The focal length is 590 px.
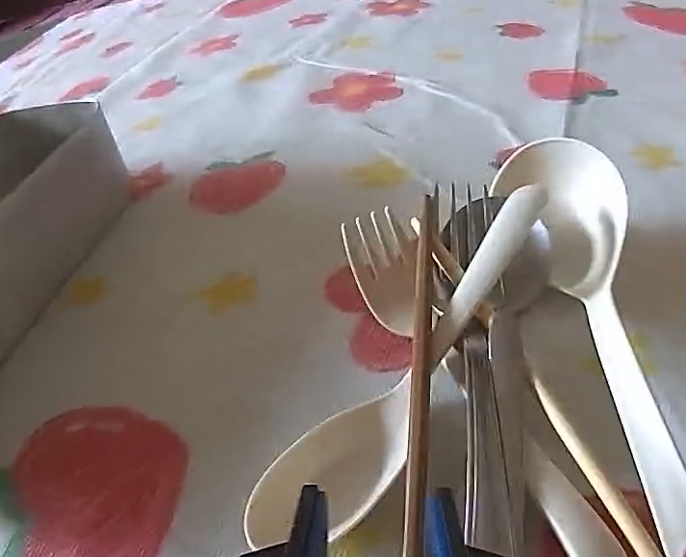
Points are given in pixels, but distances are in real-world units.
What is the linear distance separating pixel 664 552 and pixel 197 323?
17.8 centimetres

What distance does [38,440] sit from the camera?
0.637 ft

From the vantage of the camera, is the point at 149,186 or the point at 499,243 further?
the point at 149,186

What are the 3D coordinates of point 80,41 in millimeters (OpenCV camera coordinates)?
(-307, -286, 611)

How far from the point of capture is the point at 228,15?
0.533 m

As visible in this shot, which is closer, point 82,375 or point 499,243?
point 499,243

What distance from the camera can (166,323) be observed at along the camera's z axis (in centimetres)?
22.6

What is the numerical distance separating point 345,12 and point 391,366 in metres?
0.388

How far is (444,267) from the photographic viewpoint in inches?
7.88

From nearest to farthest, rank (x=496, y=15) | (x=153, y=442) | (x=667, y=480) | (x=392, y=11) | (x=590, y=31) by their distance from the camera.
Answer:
(x=667, y=480)
(x=153, y=442)
(x=590, y=31)
(x=496, y=15)
(x=392, y=11)

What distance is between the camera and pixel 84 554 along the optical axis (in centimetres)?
15.8

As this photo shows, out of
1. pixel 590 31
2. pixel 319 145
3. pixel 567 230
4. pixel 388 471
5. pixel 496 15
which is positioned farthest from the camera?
pixel 496 15

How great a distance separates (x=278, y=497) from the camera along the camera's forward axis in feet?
0.502

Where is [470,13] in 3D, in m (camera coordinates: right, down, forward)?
(0.098, -0.215, 0.436)

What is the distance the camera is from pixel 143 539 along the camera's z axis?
160 millimetres

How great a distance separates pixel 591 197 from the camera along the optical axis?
208 mm

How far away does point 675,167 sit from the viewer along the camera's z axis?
25.2 cm

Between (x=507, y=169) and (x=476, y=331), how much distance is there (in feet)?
0.257

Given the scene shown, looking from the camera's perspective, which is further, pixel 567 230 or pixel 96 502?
pixel 567 230

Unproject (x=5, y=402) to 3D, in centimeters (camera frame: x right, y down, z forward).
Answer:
(-14.0, 4.6, 21.2)

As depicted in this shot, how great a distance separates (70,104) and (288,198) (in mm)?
139

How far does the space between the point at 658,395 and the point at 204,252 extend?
190 mm

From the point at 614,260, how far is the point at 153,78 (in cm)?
38.4
